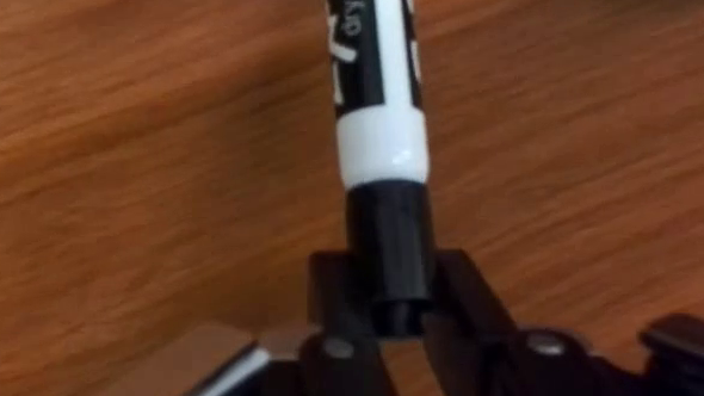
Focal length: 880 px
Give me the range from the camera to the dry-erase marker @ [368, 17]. 16.9 centimetres or so.
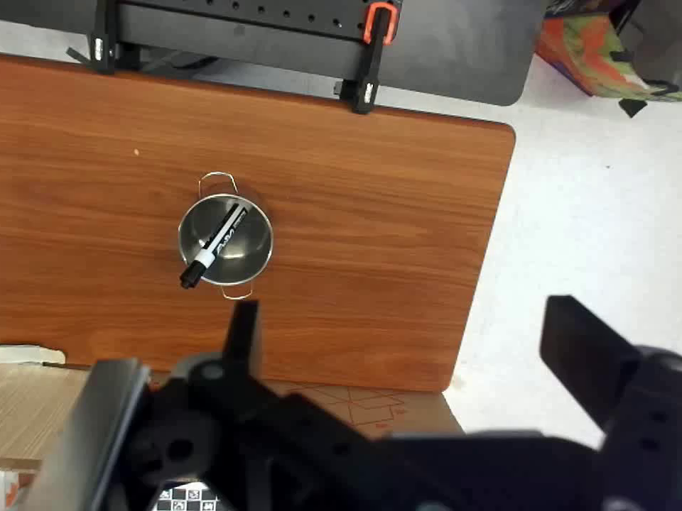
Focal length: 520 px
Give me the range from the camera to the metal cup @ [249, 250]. 54.5 centimetres or so.
